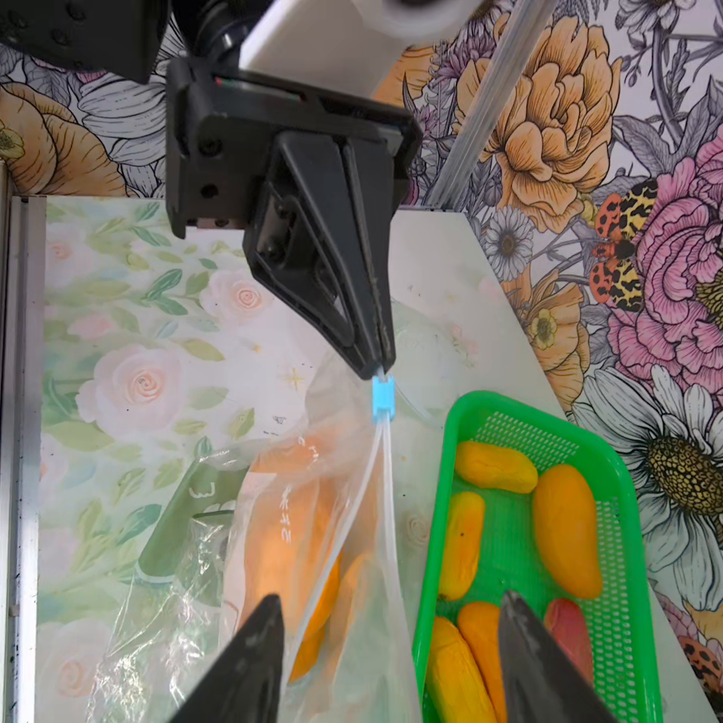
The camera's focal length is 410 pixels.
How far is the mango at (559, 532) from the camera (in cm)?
48.9
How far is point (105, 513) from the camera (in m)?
0.405
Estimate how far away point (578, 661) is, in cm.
44.6
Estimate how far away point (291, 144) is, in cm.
14.2
